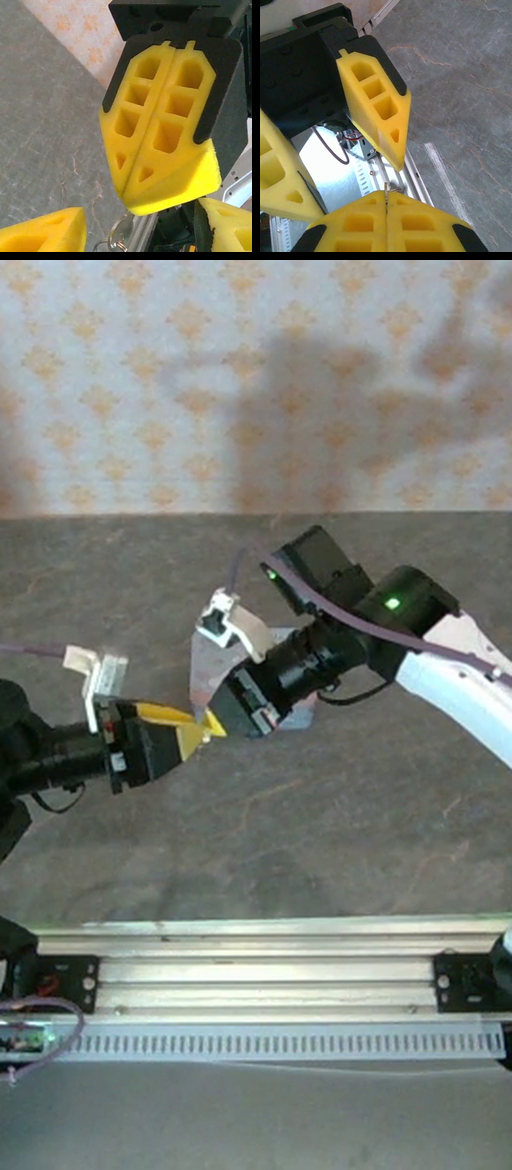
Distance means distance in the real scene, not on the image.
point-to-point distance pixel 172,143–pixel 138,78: 3 centimeters
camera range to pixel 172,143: 10 centimeters
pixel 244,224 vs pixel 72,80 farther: pixel 72,80
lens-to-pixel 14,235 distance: 7 centimeters
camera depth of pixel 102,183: 53 centimeters
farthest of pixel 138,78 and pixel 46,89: pixel 46,89
